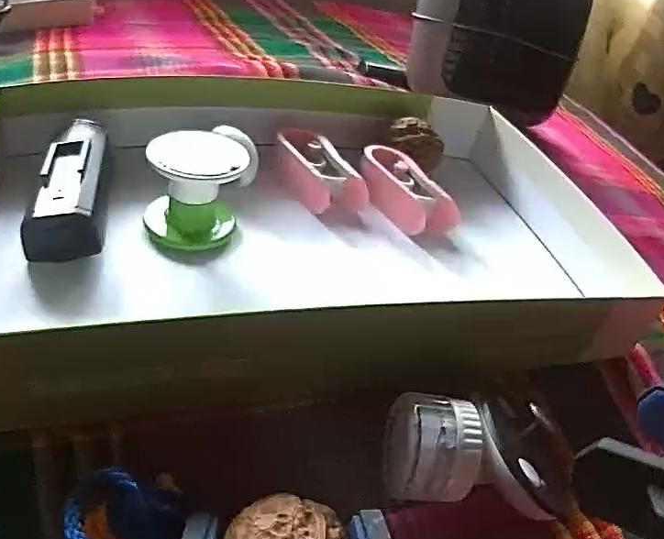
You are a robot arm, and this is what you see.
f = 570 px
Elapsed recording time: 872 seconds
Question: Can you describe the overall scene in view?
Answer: A shallow box with a white inside sits on a brightly coloured striped and checked cloth, with several small items arranged in it. More objects are in front of it, including a walnut and something with a clear, white-ridged round part. A large dark object stands behind the box at the upper right.

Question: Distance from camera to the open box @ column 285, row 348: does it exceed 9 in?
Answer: No

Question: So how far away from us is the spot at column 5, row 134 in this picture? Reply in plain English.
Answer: I'd say 8.1 in.

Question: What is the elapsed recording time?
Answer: 872 seconds

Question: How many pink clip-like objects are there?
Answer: Two

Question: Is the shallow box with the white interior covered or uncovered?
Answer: It is uncovered, with its contents in plain view.

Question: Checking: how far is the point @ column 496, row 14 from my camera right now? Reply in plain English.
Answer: About 12.7 in from the camera.

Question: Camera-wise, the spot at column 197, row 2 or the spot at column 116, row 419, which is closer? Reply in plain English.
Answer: The spot at column 116, row 419 sits closer.

